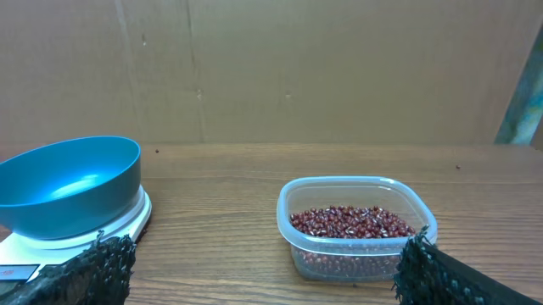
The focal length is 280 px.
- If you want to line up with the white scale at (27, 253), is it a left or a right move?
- To center on the white scale at (27, 253), the arm must translate left.
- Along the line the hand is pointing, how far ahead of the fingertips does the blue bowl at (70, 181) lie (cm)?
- Only counting the approach direction, the blue bowl at (70, 181) is forward of the fingertip plane by 26.7 centimetres.
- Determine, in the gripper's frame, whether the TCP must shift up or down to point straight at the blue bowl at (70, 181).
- For pointing at the blue bowl at (70, 181), the required vertical shift in the end effector's frame is down.
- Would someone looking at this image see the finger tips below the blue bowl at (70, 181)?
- Yes.
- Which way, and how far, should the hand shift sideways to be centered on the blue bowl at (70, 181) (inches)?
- Relative to the jaws, the side-to-side position of the blue bowl at (70, 181) is 11.3 inches left.
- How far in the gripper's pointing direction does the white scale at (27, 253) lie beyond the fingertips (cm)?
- Looking down the gripper's axis, the fingertips are behind the white scale at (27, 253) by 15.9 centimetres.
